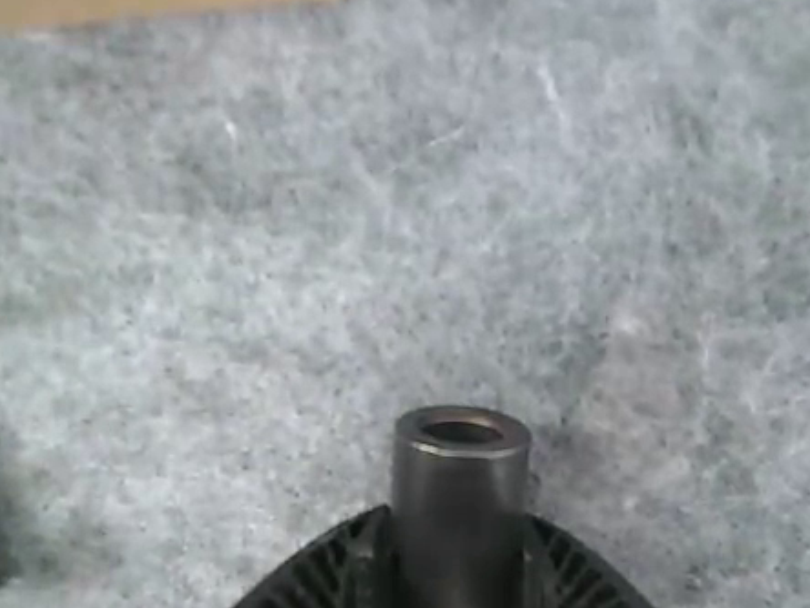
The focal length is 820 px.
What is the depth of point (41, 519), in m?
0.128
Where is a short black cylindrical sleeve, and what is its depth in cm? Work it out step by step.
Position in the image: (462, 495)
Opposite edges: (394, 543), (523, 544)
Size in pixels = √((523 − 394)² + (544 − 543)²) = 129 px
Real size ≈ 1.8 cm
Distance from the camera = focal length × real size ÷ size in pixels = 820 × 1.8 ÷ 129 = 11.4 cm
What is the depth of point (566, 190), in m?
0.124
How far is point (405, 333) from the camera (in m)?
0.127
